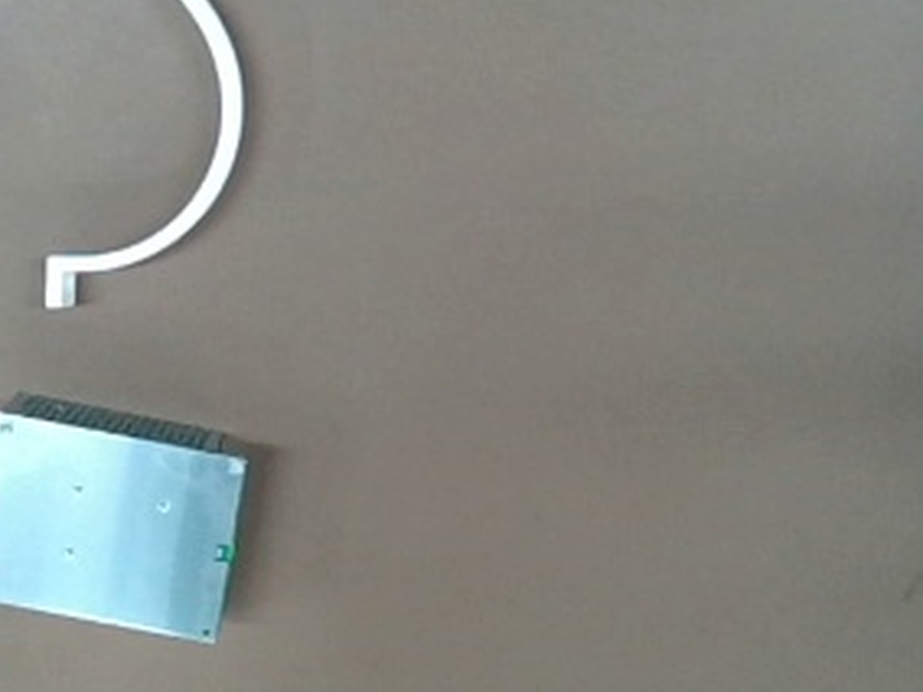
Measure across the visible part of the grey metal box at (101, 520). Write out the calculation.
Physical size ≈ 10.3 cm
Edge pixels: (83, 619), (121, 417)
Size in the image = sqrt((121 - 83)^2 + (619 - 417)^2) = 206 px
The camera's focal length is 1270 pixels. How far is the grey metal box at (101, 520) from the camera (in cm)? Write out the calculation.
Depth = focal length * physical size / size in the image = 1270 * 10.3 / 206 = 63.5 cm
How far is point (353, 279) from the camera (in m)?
0.630
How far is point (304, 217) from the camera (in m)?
0.625
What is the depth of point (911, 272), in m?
0.617
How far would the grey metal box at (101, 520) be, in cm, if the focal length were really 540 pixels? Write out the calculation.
Depth = focal length * physical size / size in the image = 540 * 10.3 / 206 = 27.0 cm
